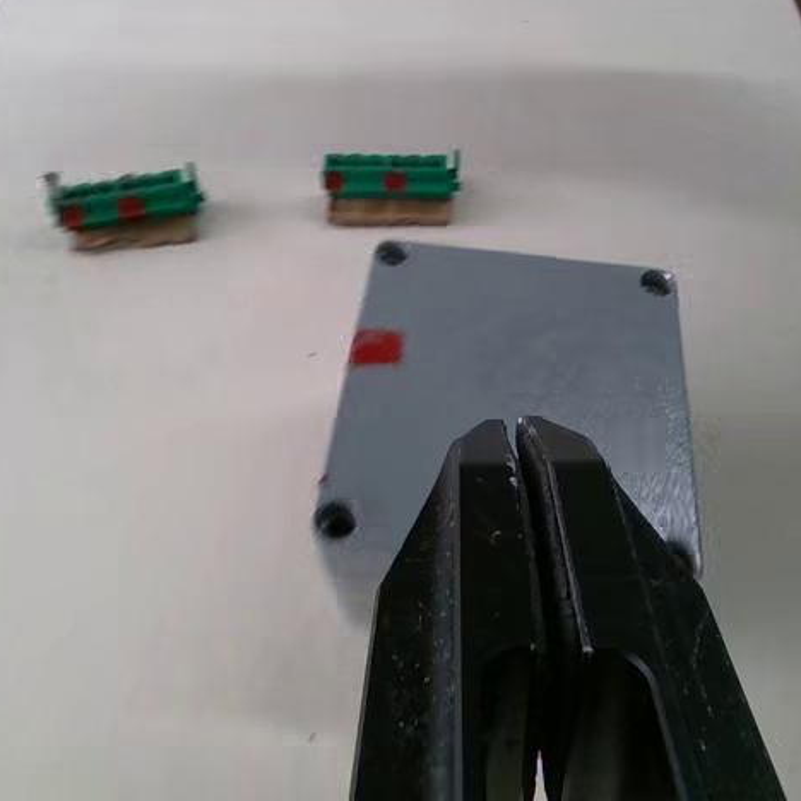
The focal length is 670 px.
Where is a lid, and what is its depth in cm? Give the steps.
Position in the image: (514, 355)
Edges: (331, 435), (687, 403)
Span in the image = sqrt((687 - 331)**2 + (435 - 403)**2) = 357 px
True span ~ 7.2 cm
Depth = focal length * true span / span in the image = 670 * 7.2 / 357 = 13.5 cm
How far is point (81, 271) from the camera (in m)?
0.226
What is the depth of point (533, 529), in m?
0.072
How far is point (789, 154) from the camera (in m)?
0.279
